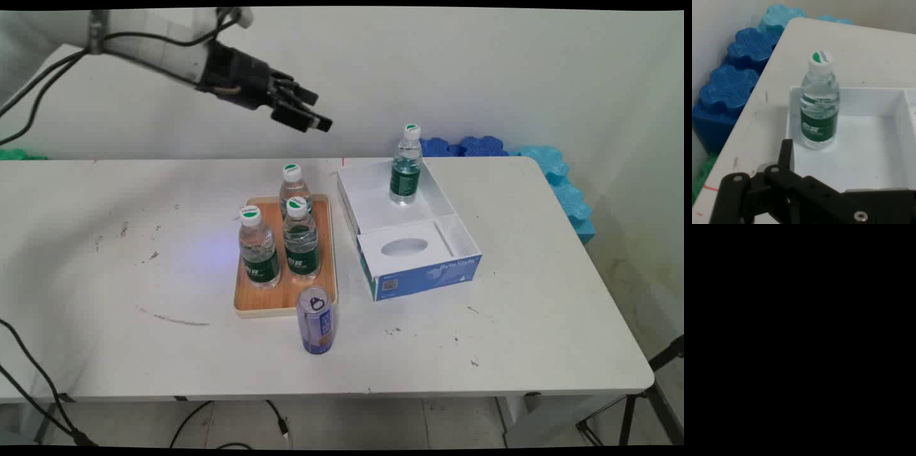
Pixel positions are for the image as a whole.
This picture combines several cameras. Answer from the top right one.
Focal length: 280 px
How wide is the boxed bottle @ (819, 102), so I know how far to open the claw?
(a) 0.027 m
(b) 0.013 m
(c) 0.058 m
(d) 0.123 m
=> c
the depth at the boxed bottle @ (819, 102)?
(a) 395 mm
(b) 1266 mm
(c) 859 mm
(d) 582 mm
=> a
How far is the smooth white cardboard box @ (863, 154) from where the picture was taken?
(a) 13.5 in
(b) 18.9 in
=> b
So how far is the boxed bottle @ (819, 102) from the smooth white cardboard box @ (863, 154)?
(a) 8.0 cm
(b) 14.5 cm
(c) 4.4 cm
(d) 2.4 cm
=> b
